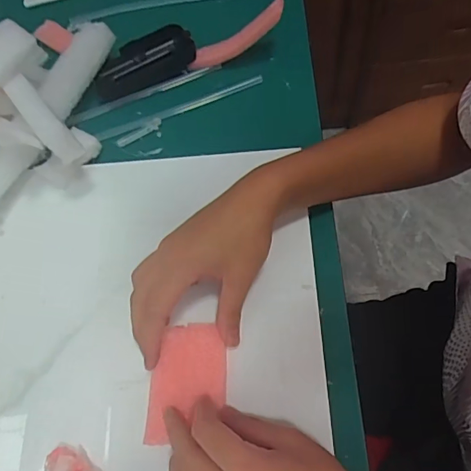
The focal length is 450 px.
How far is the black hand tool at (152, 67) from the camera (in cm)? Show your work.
Edge pixels: (95, 84), (194, 41)
True size parallel to the image plane ≈ 11.4 cm
Size in the image = √((194 − 95)² + (84 − 41)²) = 108 px
Depth = focal length × true size ÷ size in the image = 450 × 11.4 ÷ 108 = 47.5 cm
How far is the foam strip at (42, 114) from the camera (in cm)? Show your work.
Edge pixels: (9, 80), (76, 161)
True size parallel to the image plane ≈ 8.9 cm
Size in the image = √((76 − 9)² + (161 − 80)²) = 105 px
Depth = focal length × true size ÷ size in the image = 450 × 8.9 ÷ 105 = 38.1 cm
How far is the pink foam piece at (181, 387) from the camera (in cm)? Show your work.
Edge pixels: (181, 325), (167, 444)
True size parallel to the image plane ≈ 9.3 cm
Size in the image = √((181 − 167)² + (444 − 325)²) = 120 px
Depth = focal length × true size ÷ size in the image = 450 × 9.3 ÷ 120 = 34.9 cm
